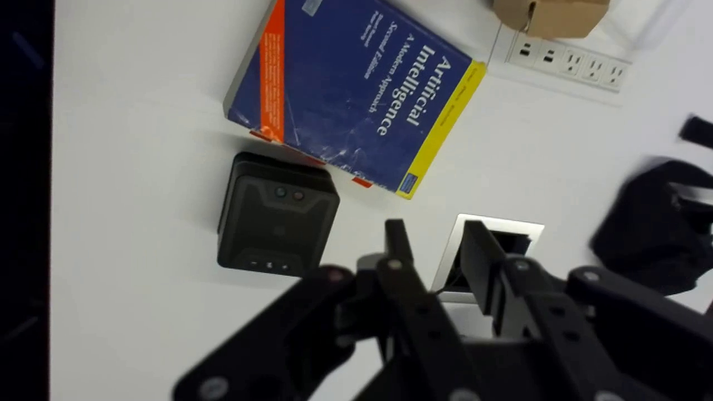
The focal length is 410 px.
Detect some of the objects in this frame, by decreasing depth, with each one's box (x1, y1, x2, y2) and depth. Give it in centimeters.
white power strip: [507, 33, 631, 92], 55.2 cm
black square device: [217, 153, 339, 277], 45.4 cm
blue textbook: [224, 0, 485, 199], 45.1 cm

